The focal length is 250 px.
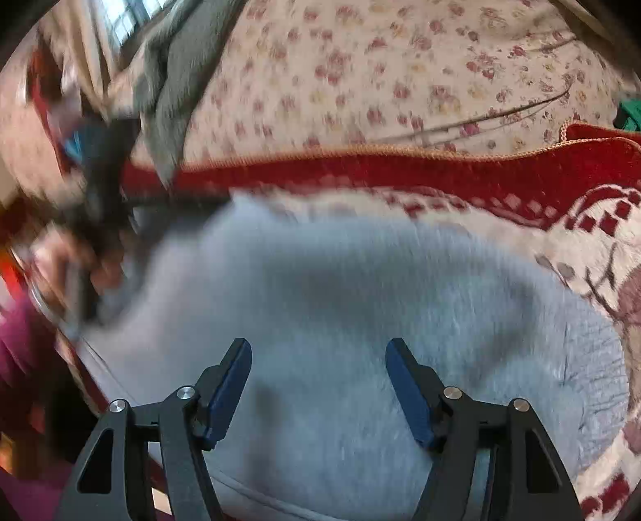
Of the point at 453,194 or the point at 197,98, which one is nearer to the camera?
the point at 453,194

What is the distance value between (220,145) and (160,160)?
0.705ft

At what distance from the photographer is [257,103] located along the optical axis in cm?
40.6

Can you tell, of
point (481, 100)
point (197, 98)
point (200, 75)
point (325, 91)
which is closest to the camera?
point (481, 100)

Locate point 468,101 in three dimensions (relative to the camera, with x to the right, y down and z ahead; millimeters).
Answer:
(222, -244, 275)

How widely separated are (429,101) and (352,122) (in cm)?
13.0

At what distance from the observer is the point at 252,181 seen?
444 mm

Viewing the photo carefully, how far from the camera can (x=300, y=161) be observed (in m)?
0.412

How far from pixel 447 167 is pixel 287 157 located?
0.269 metres

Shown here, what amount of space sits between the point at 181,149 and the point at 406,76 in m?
0.504

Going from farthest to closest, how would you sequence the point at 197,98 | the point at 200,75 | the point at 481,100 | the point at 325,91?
the point at 197,98
the point at 200,75
the point at 325,91
the point at 481,100

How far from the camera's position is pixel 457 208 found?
26.4 centimetres

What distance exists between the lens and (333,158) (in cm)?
38.8

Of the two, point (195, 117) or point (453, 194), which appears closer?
point (453, 194)

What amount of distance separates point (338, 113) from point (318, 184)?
0.426 feet

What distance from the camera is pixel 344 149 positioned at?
0.381 meters

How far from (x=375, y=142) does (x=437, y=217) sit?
178 millimetres

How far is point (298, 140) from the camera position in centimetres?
40.5

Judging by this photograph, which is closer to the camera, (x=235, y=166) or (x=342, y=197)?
(x=342, y=197)

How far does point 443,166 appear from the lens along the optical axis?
32.4 centimetres

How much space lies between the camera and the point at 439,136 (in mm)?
317

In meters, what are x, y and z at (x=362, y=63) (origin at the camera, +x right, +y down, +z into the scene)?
(0.069, -0.326, 0.318)

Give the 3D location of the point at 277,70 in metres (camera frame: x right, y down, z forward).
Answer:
(-0.077, -0.356, 0.368)
